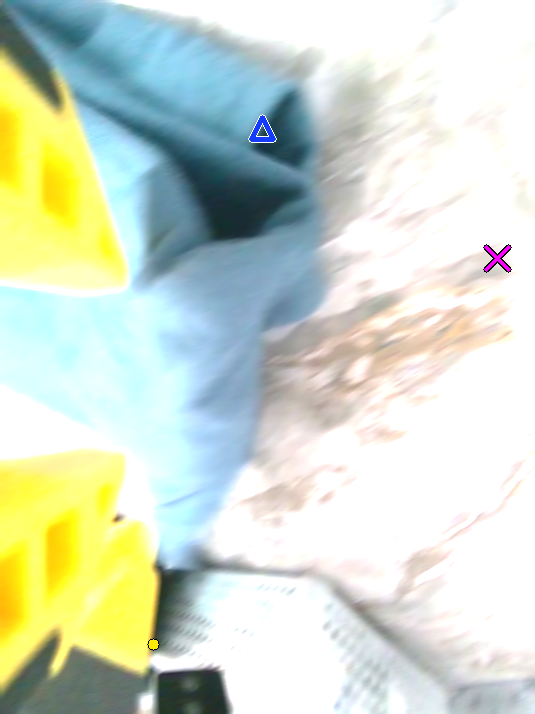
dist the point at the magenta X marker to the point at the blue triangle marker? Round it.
8 centimetres

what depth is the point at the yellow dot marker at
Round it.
34 centimetres

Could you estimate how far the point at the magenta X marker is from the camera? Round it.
12 centimetres

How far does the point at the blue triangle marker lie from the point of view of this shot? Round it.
13 centimetres

